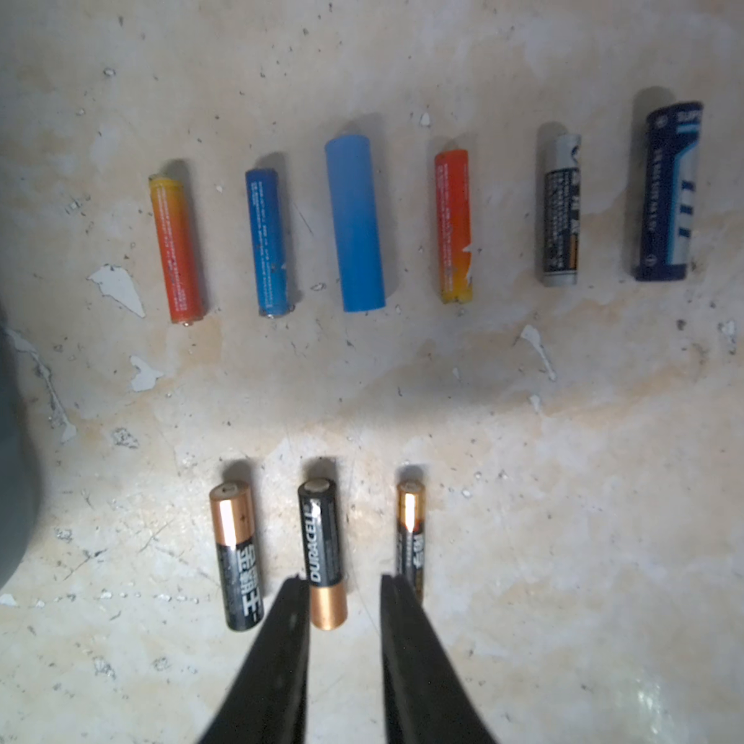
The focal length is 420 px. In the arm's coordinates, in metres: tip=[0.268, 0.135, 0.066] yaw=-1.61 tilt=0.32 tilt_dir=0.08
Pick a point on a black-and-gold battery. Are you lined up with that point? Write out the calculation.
Black-and-gold battery: at (316, 491)
Going straight down, the gripper lands at: (333, 505)
Gap right in the image: about -0.006 m
Gap up in the image: about 0.004 m
Image right, in the arm's axes = (cos(yaw), sin(yaw)) = (cos(-1.61), sin(-1.61)) = (-0.039, -0.999)
Image up, in the arm's axes = (-sin(yaw), cos(yaw)) = (0.999, -0.039)
Move = gap right * image right + gap up * image up = -0.006 * (-0.039, -0.999) + 0.004 * (0.999, -0.039) = (0.004, 0.006) m
Goal = tip + move = (0.268, 0.135) + (0.004, 0.006) = (0.272, 0.141) m
Distance to move = sqrt(0.004^2 + 0.006^2) = 0.007 m
Lined up (within 0.02 m)? 0.007 < 0.02, so yes
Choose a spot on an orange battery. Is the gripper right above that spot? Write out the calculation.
Orange battery: at (167, 194)
Going straight down, the gripper lands at: (333, 505)
Gap right in the image: about -0.052 m
Gap up in the image: about 0.093 m
Image right, in the arm's axes = (cos(yaw), sin(yaw)) = (cos(-1.61), sin(-1.61)) = (-0.039, -0.999)
Image up, in the arm's axes = (-sin(yaw), cos(yaw)) = (0.999, -0.039)
Move = gap right * image right + gap up * image up = -0.052 * (-0.039, -0.999) + 0.093 * (0.999, -0.039) = (0.095, 0.048) m
Goal = tip + move = (0.268, 0.135) + (0.095, 0.048) = (0.363, 0.183) m
Distance to move = sqrt(0.095^2 + 0.048^2) = 0.106 m
Lined up (within 0.02 m)? 0.106 >= 0.02, so no
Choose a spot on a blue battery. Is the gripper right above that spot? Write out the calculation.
Blue battery: at (671, 125)
Going straight down, the gripper lands at: (333, 505)
Gap right in the image: about 0.097 m
Gap up in the image: about 0.112 m
Image right, in the arm's axes = (cos(yaw), sin(yaw)) = (cos(-1.61), sin(-1.61)) = (-0.039, -0.999)
Image up, in the arm's axes = (-sin(yaw), cos(yaw)) = (0.999, -0.039)
Move = gap right * image right + gap up * image up = 0.097 * (-0.039, -0.999) + 0.112 * (0.999, -0.039) = (0.108, -0.101) m
Goal = tip + move = (0.268, 0.135) + (0.108, -0.101) = (0.376, 0.034) m
Distance to move = sqrt(0.108^2 + (-0.101)^2) = 0.148 m
Lined up (within 0.02 m)? 0.148 >= 0.02, so no
